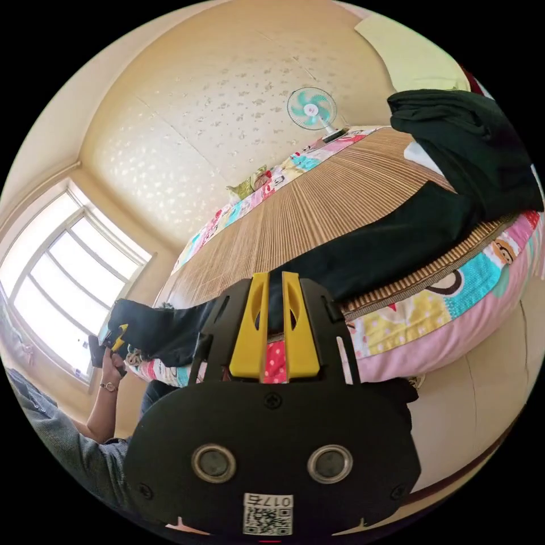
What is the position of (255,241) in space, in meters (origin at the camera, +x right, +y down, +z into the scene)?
(-0.071, -0.143, 0.603)

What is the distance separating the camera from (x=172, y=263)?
2.152m

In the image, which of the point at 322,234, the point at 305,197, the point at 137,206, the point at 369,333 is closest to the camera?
the point at 369,333

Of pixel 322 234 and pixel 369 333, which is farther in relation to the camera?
pixel 322 234

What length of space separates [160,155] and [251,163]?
1.127 metres

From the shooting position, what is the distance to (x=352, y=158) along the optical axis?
0.528 m

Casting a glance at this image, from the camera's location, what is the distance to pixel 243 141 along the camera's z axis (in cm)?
124.2

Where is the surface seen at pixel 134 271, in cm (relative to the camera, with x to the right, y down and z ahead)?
(-206.3, -10.3, 182.5)

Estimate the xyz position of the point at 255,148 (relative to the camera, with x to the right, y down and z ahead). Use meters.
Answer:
(-0.187, -1.317, 1.302)

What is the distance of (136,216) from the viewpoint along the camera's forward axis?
1.783m

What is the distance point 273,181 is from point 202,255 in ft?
2.534

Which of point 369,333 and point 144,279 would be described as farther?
point 144,279

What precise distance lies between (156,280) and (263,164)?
201.3 centimetres

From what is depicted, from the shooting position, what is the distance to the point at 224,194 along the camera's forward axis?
1671 millimetres

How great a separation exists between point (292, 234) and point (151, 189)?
88.38 inches

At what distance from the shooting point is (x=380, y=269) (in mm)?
221

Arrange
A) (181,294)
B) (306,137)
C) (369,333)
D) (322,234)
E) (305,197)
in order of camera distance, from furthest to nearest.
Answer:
(306,137) > (181,294) > (305,197) > (322,234) > (369,333)

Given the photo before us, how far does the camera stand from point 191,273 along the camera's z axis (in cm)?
98.2

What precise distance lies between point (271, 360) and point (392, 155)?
28.62 inches

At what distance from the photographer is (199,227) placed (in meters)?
2.002

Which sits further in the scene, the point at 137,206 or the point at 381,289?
the point at 137,206

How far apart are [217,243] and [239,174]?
1.049m

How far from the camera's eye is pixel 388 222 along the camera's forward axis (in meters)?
0.254
